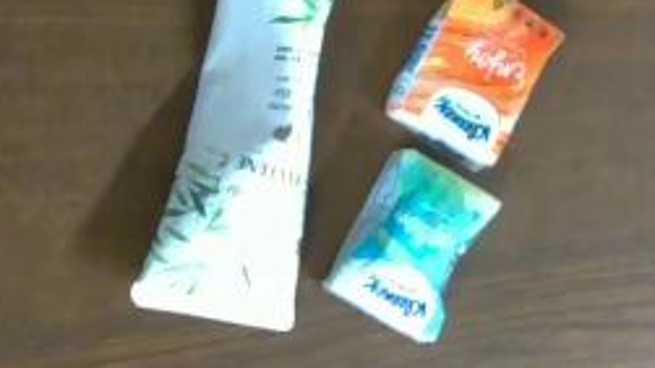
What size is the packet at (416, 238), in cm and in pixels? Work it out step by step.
Physical span ≈ 7.3 cm
Opposite edges: (376, 320), (450, 171)
Apparent span = sqrt((450 - 376)^2 + (320 - 171)^2) = 166 px
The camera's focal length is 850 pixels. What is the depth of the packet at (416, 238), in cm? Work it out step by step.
Distance = focal length * physical span / apparent span = 850 * 7.3 / 166 = 37.4 cm
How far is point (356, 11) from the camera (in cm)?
40.1
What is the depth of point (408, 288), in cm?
36.2
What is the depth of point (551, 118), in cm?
42.0
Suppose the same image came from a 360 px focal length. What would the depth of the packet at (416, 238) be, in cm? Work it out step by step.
Distance = focal length * physical span / apparent span = 360 * 7.3 / 166 = 15.8 cm
